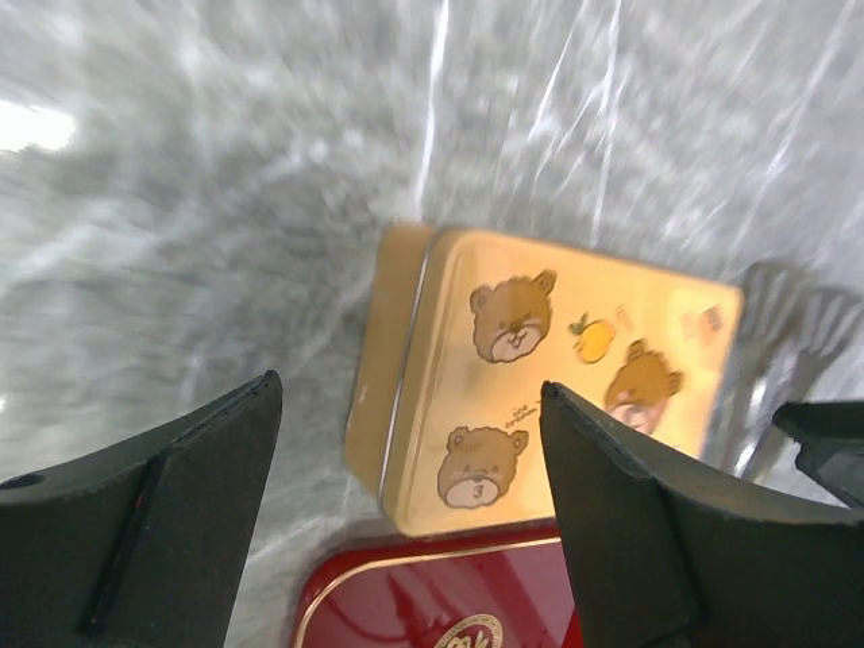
Q1. How far off is the red tray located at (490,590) from whoever took this picture?
A1. 30.3 cm.

Q2. Report fingertip-to-gold tin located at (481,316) range.
A2. 4.9 cm.

Q3. What lateral offset do the fingertips have to make up to be aligned with the red tray?
A3. Right: 4.1 cm.

